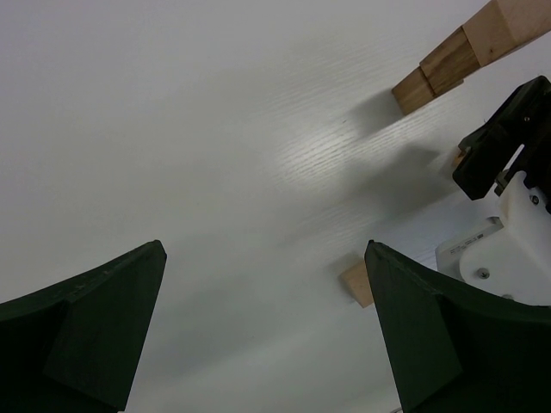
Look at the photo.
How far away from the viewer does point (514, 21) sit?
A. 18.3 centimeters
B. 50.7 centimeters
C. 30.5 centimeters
A
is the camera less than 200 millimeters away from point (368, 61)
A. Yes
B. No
B
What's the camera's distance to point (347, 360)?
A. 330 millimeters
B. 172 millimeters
A
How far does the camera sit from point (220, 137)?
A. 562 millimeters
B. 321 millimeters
B
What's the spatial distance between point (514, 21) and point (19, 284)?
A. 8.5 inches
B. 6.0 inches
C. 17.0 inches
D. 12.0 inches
C
